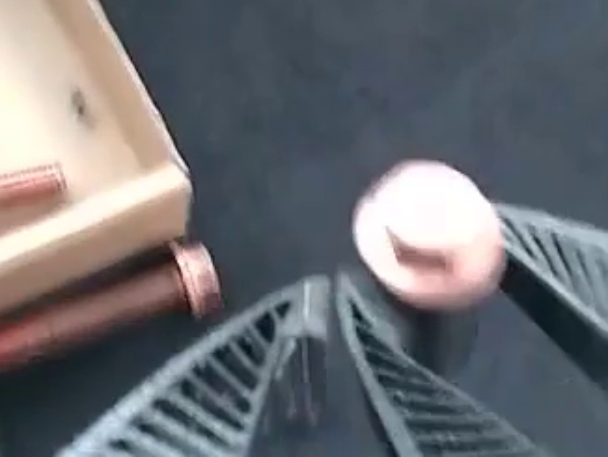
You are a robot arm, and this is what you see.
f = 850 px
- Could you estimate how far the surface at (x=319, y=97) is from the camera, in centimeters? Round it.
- 28 centimeters
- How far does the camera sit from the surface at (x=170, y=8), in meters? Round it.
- 0.28 meters
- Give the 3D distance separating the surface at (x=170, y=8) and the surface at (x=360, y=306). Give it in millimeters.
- 182 millimeters
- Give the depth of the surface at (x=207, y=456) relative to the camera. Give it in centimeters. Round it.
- 10 centimeters
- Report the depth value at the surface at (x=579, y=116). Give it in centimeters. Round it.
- 29 centimeters
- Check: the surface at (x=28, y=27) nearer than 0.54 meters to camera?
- Yes
